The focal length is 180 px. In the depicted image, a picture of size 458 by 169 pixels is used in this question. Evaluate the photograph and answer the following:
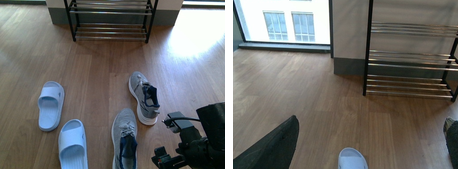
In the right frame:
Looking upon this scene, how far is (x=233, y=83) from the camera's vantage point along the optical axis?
1.139 m

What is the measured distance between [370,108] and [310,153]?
35.9 centimetres

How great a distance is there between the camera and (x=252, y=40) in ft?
5.848

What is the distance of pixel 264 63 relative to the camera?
4.574 ft

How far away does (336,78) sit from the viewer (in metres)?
1.162

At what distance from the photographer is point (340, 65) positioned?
3.806 feet

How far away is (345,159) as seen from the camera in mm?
579

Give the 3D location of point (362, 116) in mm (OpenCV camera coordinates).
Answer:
(84, 151, 849)

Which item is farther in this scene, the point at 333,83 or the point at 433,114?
the point at 333,83

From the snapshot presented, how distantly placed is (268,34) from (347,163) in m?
1.571

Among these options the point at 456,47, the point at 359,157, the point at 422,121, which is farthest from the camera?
the point at 456,47

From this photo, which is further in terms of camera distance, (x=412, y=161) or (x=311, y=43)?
(x=311, y=43)

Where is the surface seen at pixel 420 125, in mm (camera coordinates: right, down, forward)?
(340, 186, 791)

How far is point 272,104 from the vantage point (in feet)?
3.075

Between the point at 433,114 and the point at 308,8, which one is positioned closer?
the point at 433,114

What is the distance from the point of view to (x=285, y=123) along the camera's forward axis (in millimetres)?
90

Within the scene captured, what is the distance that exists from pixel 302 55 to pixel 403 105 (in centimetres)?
96.4

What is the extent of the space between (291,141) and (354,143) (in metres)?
0.672

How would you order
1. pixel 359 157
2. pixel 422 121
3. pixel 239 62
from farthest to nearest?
pixel 239 62
pixel 422 121
pixel 359 157

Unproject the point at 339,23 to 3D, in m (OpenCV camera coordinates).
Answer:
(-0.029, -0.340, 0.992)

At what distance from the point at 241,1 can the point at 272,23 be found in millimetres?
297

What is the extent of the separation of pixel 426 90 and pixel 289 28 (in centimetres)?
132.3

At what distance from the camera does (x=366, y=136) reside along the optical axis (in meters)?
0.753
